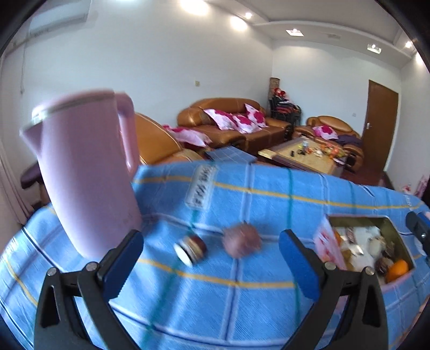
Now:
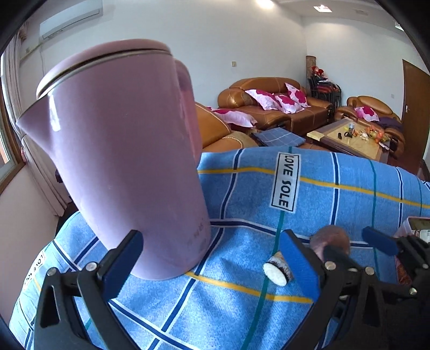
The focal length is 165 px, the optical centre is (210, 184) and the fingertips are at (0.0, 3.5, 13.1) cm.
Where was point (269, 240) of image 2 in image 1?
[182, 229]
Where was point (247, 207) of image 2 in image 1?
[168, 205]
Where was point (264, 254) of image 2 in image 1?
[177, 240]
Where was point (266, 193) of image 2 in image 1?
[183, 195]
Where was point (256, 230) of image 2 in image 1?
[173, 222]
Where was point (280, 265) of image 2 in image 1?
[185, 248]
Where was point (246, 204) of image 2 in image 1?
[167, 203]
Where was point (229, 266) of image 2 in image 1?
[151, 249]
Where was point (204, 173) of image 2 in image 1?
[140, 182]
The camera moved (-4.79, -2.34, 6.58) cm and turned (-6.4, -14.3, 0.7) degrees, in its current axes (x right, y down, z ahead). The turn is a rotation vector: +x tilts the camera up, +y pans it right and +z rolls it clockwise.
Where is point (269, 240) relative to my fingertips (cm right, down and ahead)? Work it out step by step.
In image 1: (182, 229)
Lens distortion: too large to triangulate
Estimated depth ≈ 17.4 cm
Right of the camera ≈ 6.9 cm
Down from the camera ≈ 6.5 cm
From the fingertips = (right, down, depth) − fingertips = (6.9, 6.5, 17.4) − (0.0, 3.5, 13.1) = (6.9, 3.0, 4.3) cm
Would closing now pinch that exact spot? no
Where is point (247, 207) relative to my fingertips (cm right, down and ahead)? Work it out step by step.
In image 1: (168, 205)
Lens distortion: small
With the camera's turn undone = (168, 205) rotated by (6.4, 14.3, -0.7) degrees = (210, 186)
Disparity in x = 210 − 247 = -37 px
Pixels from centre = 210 − 210 = 0 px
Depth = (focal length × move right − pixels from centre × move ahead) ÷ disparity = (165 × (-4.79) − 0 × 6.58) ÷ (-37) = (-790.35 − 0) ÷ (-37) = -790.35 ÷ (-37) = 21.4 cm
Right of the camera ≈ 5.0 cm
Down from the camera ≈ 3.2 cm
From the fingertips = (right, down, depth) − fingertips = (5.0, 3.2, 21.4) − (0.0, 3.5, 13.1) = (5.0, -0.3, 8.3) cm
Would closing now pinch that exact spot? no
